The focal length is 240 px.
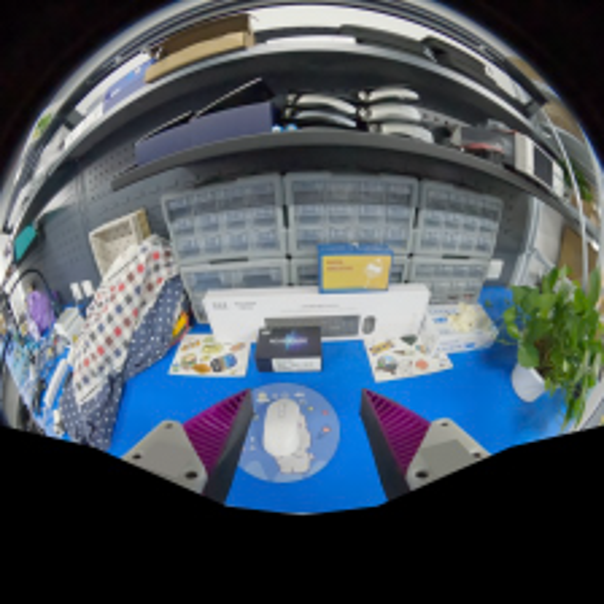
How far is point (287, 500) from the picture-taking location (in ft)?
0.904

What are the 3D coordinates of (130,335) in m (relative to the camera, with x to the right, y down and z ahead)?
(-0.426, 0.086, 0.465)

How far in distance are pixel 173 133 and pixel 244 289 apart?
1.250 feet

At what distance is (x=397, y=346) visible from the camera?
54.2cm

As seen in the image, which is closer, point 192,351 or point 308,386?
point 308,386

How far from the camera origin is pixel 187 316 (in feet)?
2.024

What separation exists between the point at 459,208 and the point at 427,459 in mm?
562

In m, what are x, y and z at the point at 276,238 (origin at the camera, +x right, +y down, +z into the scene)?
(-0.057, -0.135, 0.497)

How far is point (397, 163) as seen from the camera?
519 mm

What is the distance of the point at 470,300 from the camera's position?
0.587 m

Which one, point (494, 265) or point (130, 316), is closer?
point (130, 316)

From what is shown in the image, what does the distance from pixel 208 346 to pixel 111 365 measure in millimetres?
283

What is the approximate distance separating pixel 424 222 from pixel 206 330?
632 mm

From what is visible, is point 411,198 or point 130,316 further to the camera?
point 130,316

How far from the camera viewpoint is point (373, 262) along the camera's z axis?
1.493 ft

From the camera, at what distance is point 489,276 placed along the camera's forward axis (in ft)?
2.330

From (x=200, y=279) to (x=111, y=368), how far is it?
0.344 m

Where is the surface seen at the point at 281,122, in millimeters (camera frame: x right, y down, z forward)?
(-37, -316, 327)

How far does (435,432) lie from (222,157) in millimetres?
681

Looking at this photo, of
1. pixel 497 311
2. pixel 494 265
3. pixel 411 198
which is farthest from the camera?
pixel 494 265

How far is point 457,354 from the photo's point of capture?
1.626 ft

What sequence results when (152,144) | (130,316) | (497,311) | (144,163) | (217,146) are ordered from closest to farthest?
1. (217,146)
2. (152,144)
3. (144,163)
4. (130,316)
5. (497,311)

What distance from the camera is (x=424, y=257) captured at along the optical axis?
20.13 inches
